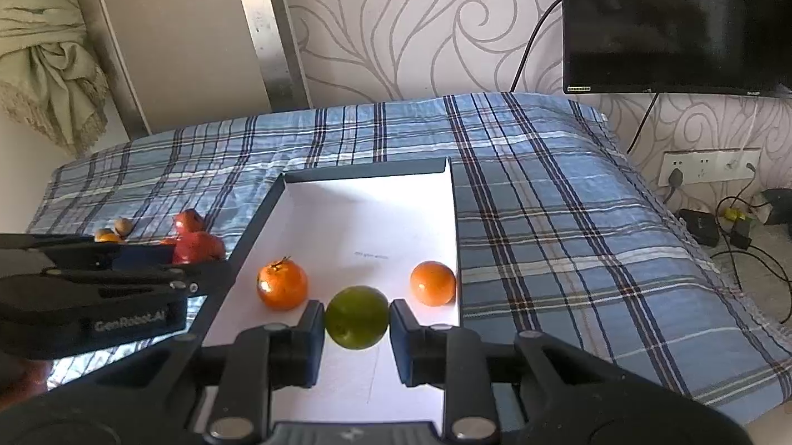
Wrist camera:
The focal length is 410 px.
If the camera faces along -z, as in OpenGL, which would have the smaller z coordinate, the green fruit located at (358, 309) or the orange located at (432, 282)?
the orange
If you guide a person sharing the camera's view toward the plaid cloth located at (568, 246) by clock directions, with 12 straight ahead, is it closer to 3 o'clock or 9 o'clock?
3 o'clock
